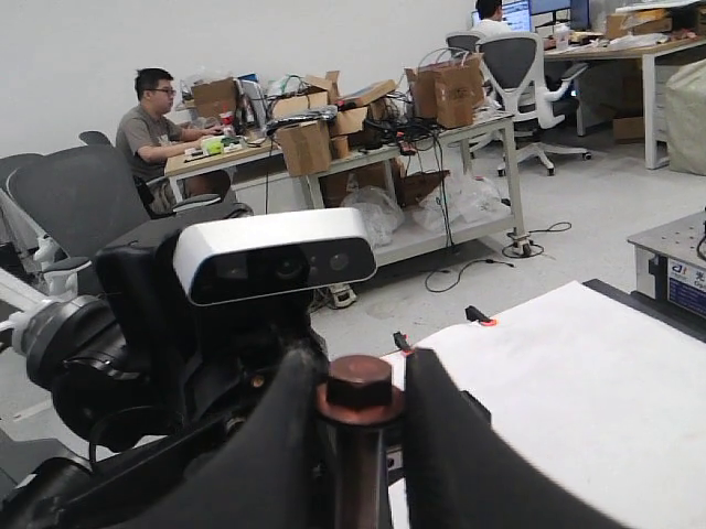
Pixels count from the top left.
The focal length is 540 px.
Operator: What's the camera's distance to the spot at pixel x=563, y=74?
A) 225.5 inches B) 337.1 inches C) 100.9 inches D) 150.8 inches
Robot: D)
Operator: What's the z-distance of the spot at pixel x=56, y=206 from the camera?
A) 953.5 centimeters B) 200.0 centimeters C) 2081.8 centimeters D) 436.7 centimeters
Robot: B)
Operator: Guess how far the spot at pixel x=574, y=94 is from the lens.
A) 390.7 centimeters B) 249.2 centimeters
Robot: A)
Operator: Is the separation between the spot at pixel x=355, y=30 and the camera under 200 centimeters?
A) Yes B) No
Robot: B)
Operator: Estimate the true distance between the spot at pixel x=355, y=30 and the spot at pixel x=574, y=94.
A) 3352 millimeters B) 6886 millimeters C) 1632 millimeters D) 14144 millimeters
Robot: C)
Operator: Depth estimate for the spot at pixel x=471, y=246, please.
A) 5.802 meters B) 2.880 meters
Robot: B)
